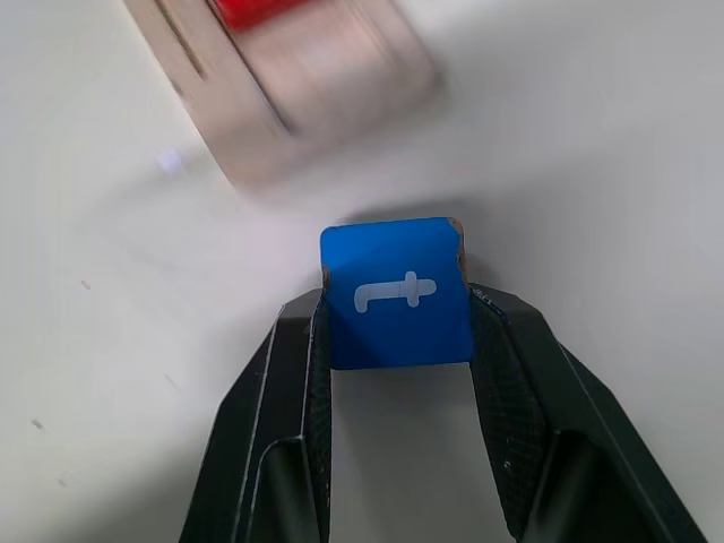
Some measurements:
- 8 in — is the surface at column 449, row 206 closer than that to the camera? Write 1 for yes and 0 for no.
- 1
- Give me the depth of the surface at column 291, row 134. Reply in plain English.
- It's 4.6 in away.
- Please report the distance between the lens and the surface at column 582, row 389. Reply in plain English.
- It's roughly 2.5 in from the lens.
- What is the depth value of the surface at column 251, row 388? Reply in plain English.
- About 2.6 in.
